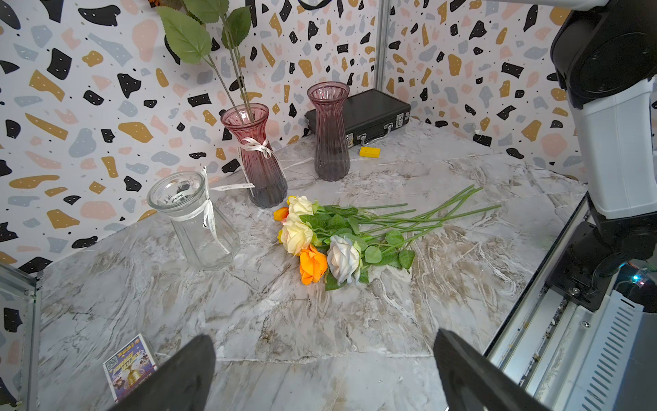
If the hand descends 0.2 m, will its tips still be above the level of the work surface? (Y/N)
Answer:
Y
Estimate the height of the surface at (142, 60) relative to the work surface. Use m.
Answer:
0.294
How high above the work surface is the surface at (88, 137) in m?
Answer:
0.204
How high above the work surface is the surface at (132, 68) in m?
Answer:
0.287
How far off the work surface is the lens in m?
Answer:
0.416
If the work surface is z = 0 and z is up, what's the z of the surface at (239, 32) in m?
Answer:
0.326
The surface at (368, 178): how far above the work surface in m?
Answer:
0.000
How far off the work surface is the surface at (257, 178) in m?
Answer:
0.096
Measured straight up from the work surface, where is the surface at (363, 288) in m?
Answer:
0.000
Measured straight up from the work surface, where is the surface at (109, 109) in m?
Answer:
0.236
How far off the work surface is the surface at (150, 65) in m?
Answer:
0.283
